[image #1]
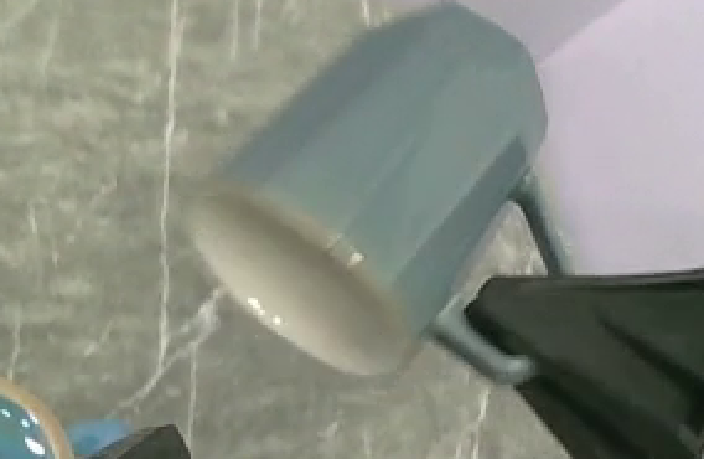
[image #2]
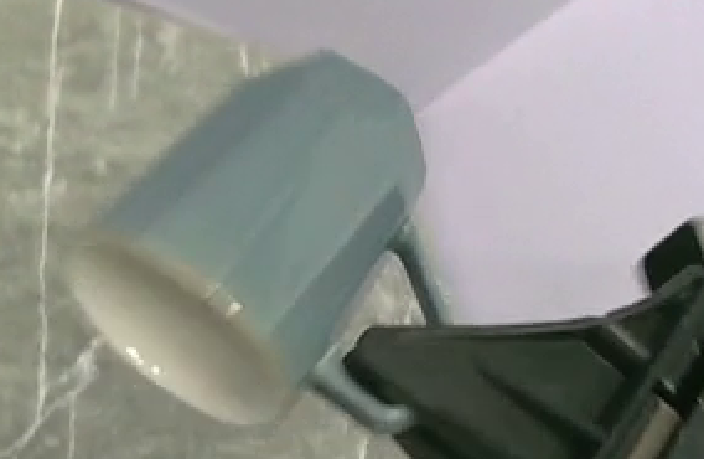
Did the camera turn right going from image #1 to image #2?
yes
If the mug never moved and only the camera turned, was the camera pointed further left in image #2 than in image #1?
no
